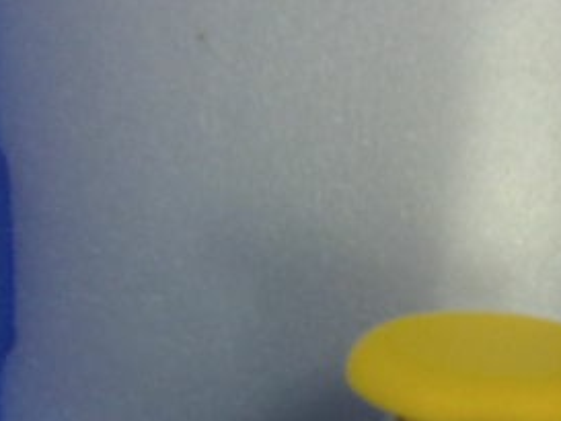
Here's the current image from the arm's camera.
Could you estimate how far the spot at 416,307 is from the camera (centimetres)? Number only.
17.9

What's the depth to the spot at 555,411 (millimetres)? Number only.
136

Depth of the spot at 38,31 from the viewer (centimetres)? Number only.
18.4

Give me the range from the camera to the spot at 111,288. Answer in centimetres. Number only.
18.9

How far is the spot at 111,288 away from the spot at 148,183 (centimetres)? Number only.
2.2

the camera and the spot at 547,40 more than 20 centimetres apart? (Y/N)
N

